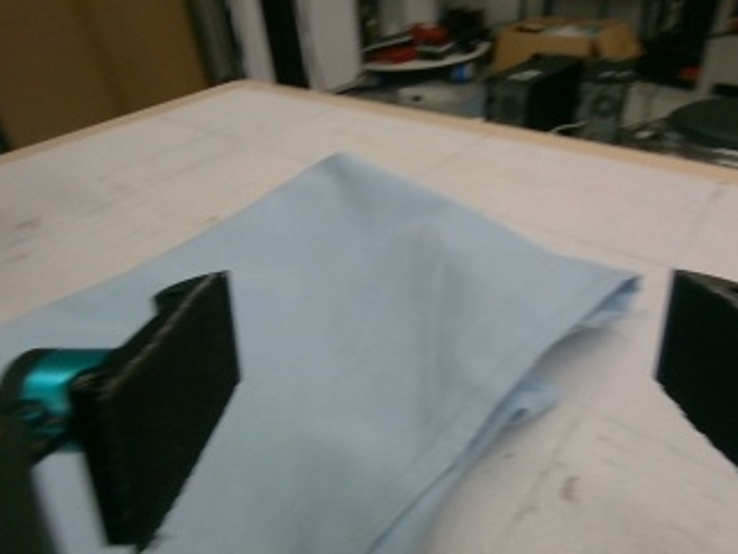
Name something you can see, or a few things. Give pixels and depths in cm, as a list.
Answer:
- cloth (367, 347): 24.0 cm

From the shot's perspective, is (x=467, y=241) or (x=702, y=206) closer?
(x=467, y=241)

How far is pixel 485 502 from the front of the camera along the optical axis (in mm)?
182

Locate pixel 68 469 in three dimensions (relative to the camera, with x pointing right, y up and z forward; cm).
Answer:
(-12.3, -7.9, 21.1)

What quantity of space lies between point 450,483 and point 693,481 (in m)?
0.094

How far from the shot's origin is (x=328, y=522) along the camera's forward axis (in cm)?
17.0

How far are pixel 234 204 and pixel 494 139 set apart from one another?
24.3 centimetres

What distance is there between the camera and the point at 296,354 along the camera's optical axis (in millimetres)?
239

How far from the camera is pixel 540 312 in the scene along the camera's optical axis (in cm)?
21.4

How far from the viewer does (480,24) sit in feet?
10.278

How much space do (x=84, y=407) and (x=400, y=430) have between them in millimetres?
152

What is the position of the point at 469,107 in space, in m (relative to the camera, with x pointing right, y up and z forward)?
(0.519, 0.874, 2.552)

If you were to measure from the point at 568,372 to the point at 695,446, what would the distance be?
56 millimetres

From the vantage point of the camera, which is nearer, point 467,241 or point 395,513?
point 395,513

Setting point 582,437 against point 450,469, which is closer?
point 450,469

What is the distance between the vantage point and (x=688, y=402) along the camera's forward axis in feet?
0.288

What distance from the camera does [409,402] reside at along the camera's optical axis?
20.6 centimetres

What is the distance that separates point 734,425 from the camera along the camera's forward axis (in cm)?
7.7
